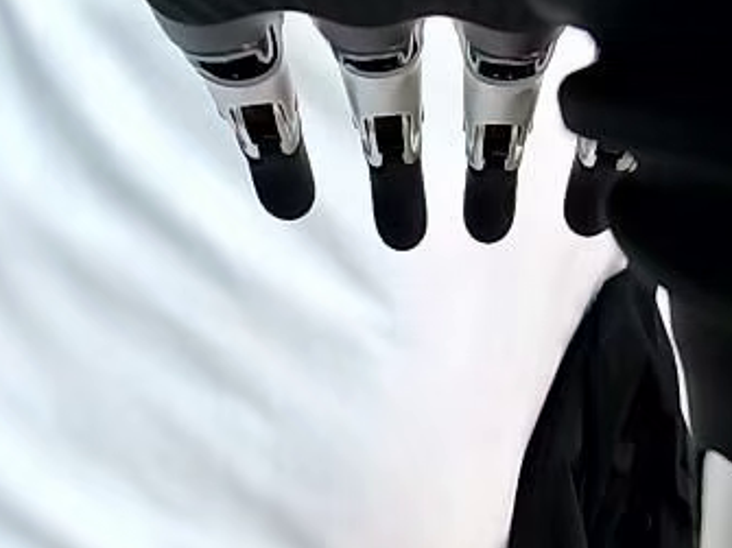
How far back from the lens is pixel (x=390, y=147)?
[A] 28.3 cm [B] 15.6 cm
B
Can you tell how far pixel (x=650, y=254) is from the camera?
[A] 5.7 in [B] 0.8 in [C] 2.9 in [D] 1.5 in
C
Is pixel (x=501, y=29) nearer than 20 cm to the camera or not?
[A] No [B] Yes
B
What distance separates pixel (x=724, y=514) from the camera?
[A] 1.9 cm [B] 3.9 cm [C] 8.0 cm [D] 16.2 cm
C
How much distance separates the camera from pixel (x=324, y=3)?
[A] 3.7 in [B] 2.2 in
A
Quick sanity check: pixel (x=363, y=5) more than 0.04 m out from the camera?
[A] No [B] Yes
B
